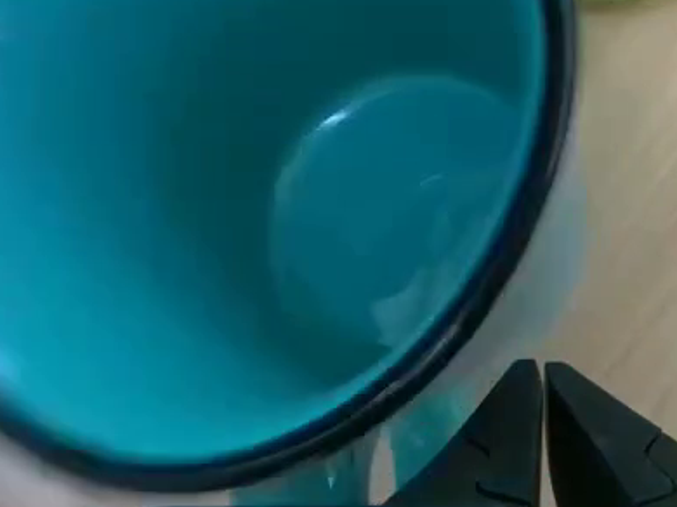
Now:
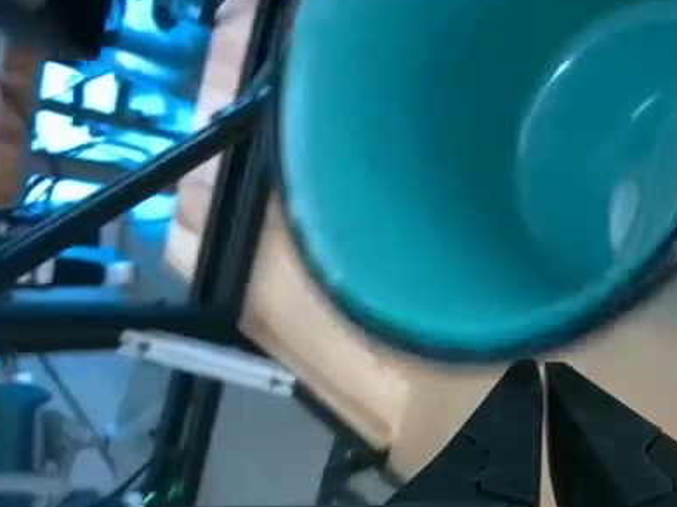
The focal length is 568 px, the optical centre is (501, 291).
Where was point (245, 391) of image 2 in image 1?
out of view
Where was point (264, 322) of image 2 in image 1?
out of view
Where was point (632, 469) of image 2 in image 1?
on the gripper
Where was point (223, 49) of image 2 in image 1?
out of view
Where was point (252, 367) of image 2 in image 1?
out of view
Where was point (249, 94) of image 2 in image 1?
out of view
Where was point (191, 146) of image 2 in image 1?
out of view
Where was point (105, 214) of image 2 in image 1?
out of view
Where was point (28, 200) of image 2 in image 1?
out of view
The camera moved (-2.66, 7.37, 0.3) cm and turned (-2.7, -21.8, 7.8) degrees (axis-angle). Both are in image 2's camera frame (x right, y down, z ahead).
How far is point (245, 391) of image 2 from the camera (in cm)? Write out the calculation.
In image 1: out of view, so can't triangulate
Depth by eye ≈ 56.7 cm
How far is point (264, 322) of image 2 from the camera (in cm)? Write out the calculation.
In image 1: out of view, so can't triangulate
Depth by eye ≈ 55.5 cm
